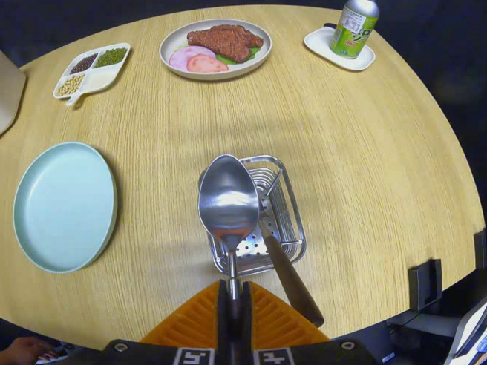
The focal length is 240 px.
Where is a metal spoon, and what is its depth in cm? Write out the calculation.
Position in the image: (227, 186)
Opposite edges: (209, 231), (257, 222)
Size in pixels = √((257 − 209)² + (231 − 222)²) = 49 px
True size ≈ 3.1 cm
Depth = focal length × true size ÷ size in pixels = 240 × 3.1 ÷ 49 = 15.2 cm
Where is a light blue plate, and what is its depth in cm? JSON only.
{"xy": [66, 193], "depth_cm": 30.2}
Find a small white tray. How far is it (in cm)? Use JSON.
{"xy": [316, 40], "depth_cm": 39.3}
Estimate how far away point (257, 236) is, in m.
0.273
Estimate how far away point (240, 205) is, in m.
0.155
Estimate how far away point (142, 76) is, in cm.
38.4
